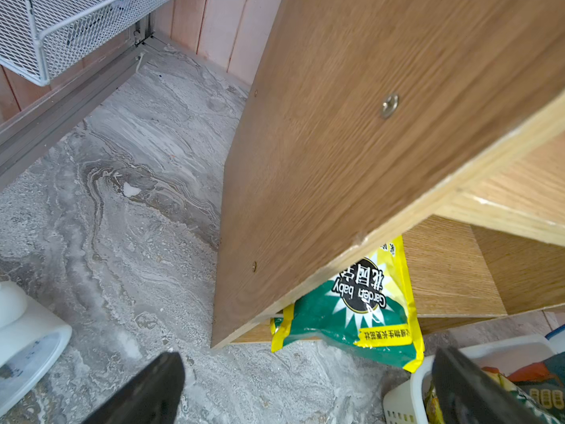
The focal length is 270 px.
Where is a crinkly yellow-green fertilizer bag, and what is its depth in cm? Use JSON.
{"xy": [358, 312], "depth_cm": 19.1}
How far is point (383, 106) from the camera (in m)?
0.10
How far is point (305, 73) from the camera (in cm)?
17.8
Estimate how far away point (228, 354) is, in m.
0.31
